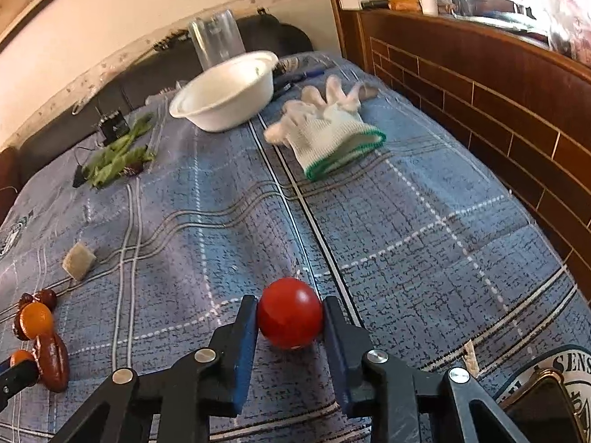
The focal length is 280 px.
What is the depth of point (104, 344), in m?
0.15
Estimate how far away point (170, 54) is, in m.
1.04
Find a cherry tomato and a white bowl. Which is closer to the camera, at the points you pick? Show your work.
Cherry tomato: at (289, 311), depth ~ 10.2 cm
White bowl: at (227, 107), depth ~ 27.9 cm
Depths: 10.2 < 27.9
Closer to the camera: cherry tomato
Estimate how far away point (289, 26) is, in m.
1.04
